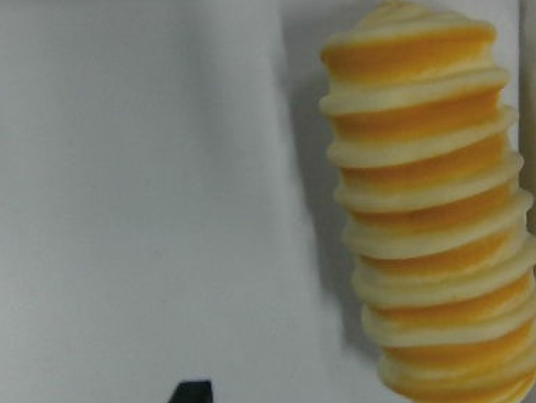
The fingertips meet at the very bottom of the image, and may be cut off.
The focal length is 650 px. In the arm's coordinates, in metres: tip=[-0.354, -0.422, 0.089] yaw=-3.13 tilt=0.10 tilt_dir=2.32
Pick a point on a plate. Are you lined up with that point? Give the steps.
Plate: at (124, 219)
Going straight down, the gripper lands at: (383, 296)
Gap right in the picture ≈ -0.094 m
Gap up in the picture ≈ 0.021 m
Picture right, in the arm's axes = (cos(yaw), sin(yaw)) = (cos(-3.13), sin(-3.13)) = (-1.000, -0.012)
Picture up, in the arm's axes = (-sin(yaw), cos(yaw)) = (0.012, -1.000)
Move = gap right × picture right + gap up × picture up = -0.094 × (-1.000, -0.012) + 0.021 × (0.012, -1.000) = (0.094, -0.020) m
Goal = tip + move = (-0.354, -0.422) + (0.094, -0.020) = (-0.260, -0.442) m
Length of the move = √(0.094² + (-0.020)²) = 0.096 m
Lined up (within 0.02 m)? 0.096 ≥ 0.02, so no
